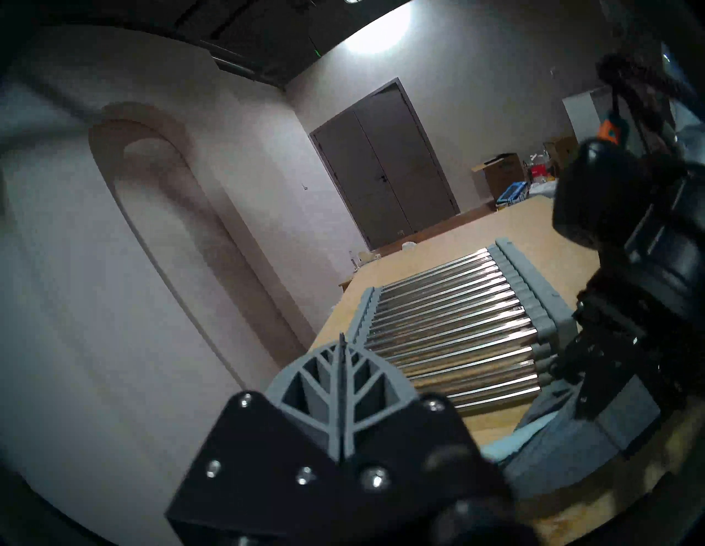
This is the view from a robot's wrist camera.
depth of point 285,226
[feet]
Depth: 7.8 ft.
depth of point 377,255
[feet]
Depth: 7.9 ft.
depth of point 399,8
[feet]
Depth: 10.1 ft.
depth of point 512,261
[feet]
Depth: 1.0 ft.
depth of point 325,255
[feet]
Depth: 9.2 ft.
